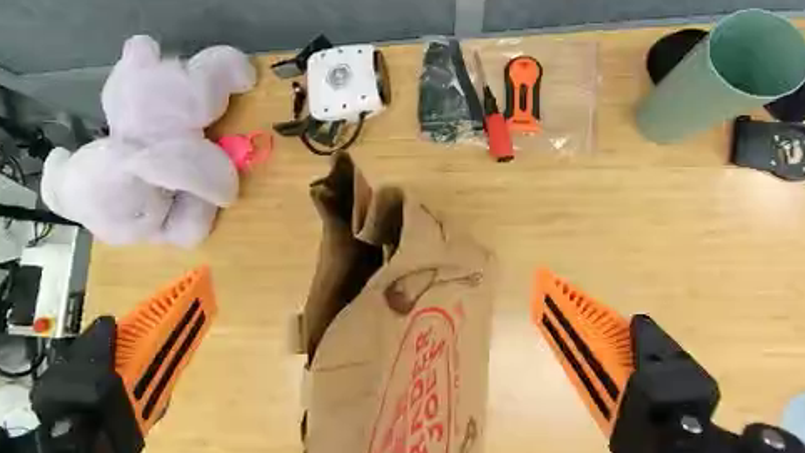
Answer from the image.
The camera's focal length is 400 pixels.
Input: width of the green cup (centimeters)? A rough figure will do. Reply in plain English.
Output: The width of the green cup is 8 centimetres.
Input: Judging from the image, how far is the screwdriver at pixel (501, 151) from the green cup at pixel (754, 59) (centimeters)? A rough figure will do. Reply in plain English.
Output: The screwdriver at pixel (501, 151) and the green cup at pixel (754, 59) are 27 centimetres apart.
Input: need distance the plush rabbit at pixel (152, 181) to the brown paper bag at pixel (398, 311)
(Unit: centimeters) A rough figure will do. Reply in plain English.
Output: In the real scene, the plush rabbit at pixel (152, 181) and the brown paper bag at pixel (398, 311) are separated by 32 centimetres, point to point.
